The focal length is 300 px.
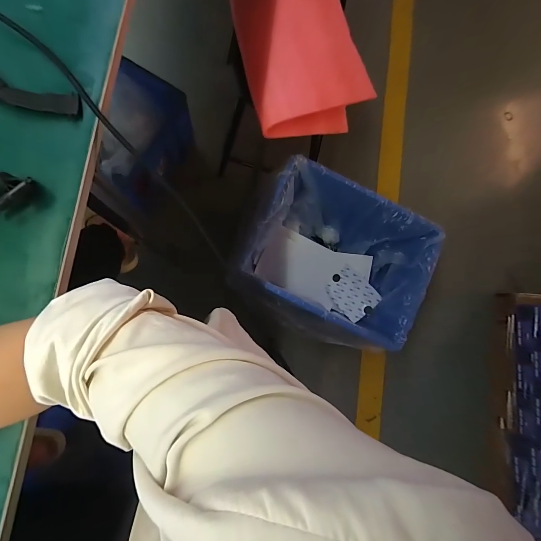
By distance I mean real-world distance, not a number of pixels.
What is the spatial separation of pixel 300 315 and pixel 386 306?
30.3 centimetres

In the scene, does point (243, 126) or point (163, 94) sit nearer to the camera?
point (163, 94)

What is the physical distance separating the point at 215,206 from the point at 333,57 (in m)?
0.837

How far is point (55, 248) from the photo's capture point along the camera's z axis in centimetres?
27.6

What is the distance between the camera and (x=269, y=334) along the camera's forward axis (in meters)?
1.168

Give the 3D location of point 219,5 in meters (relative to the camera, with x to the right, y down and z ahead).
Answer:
(-0.173, -0.897, 1.030)

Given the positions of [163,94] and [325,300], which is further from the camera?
[325,300]

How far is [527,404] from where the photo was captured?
118.4 centimetres

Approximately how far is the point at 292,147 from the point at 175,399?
3.658 feet

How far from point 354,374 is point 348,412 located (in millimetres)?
156

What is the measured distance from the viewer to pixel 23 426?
0.249 metres

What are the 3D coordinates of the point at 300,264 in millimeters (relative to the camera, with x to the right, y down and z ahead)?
(121, -24, 1237)

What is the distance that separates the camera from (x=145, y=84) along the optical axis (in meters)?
0.924

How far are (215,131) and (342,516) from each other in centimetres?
140.4

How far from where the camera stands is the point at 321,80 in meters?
0.747

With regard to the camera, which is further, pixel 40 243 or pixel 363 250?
pixel 363 250

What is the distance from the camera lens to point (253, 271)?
1.096 m

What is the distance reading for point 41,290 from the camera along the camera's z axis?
273mm

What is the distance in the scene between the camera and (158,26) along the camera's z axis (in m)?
1.012

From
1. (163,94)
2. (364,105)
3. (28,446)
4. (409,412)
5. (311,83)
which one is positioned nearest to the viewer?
(28,446)

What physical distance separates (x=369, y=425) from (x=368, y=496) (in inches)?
49.02

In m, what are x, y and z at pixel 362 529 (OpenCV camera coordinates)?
(0.029, 0.080, 0.094)

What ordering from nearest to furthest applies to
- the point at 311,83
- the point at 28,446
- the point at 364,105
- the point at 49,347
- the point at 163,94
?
the point at 49,347, the point at 28,446, the point at 311,83, the point at 163,94, the point at 364,105
